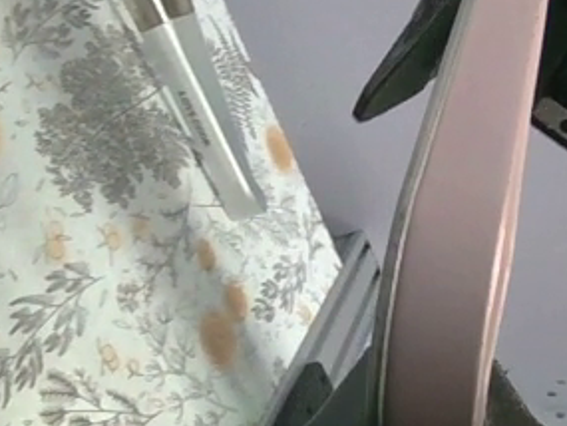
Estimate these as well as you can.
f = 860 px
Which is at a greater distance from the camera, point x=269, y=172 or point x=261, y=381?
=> Point x=269, y=172
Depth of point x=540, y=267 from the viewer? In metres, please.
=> 0.804 metres
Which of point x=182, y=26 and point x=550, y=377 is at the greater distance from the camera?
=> Point x=550, y=377
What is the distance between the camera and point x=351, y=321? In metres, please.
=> 0.749 metres
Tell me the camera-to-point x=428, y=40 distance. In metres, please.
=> 0.300 metres
